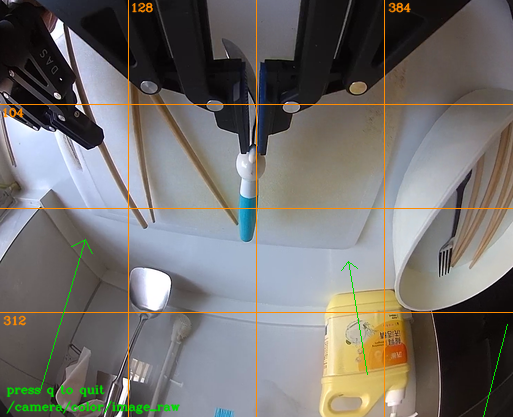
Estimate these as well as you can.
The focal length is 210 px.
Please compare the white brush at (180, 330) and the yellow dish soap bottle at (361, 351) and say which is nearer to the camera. The yellow dish soap bottle
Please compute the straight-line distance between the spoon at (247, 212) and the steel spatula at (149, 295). 11.9 inches
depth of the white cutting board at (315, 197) 7.5 inches
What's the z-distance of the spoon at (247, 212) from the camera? 6.2 inches
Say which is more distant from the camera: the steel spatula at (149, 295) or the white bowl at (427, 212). The steel spatula
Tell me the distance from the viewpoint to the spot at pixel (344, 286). 12.1 inches
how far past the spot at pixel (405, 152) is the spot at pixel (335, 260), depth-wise 4.4 inches
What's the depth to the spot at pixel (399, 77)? 4.2 inches
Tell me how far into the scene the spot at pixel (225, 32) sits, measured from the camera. 4.3 inches
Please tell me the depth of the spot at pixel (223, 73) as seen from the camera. 2.5 inches
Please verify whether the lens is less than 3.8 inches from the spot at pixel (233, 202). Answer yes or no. No
